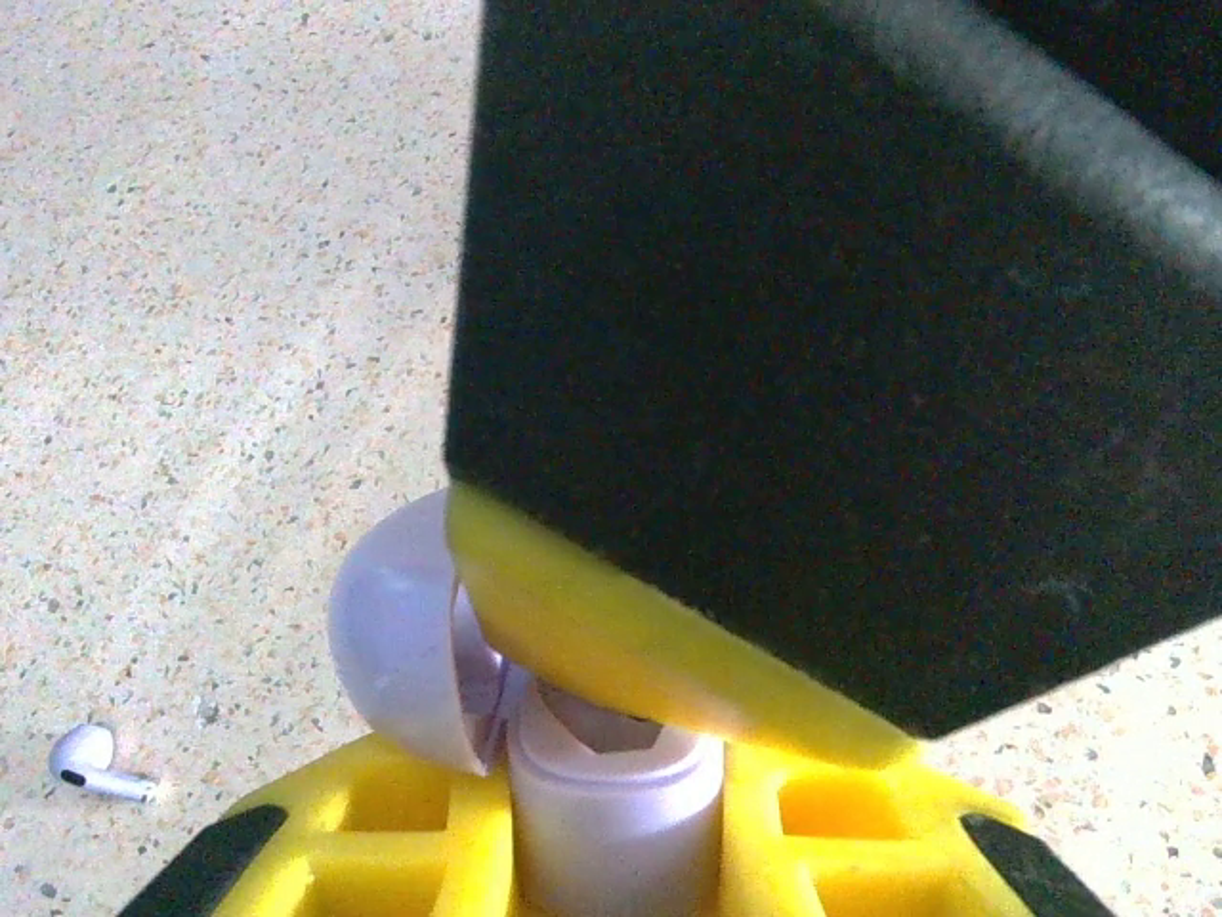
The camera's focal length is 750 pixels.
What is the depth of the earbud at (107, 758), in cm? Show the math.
Real size: about 1.6 cm
Opposite edges: (96, 791), (114, 738)
Size in pixels = sqrt((114 - 96)^2 + (791 - 738)^2) = 56 px
Distance from the camera = focal length * real size / size in pixels = 750 * 1.6 / 56 = 21.4 cm
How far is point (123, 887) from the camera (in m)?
0.212
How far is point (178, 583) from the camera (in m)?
0.241
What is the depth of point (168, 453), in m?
0.258
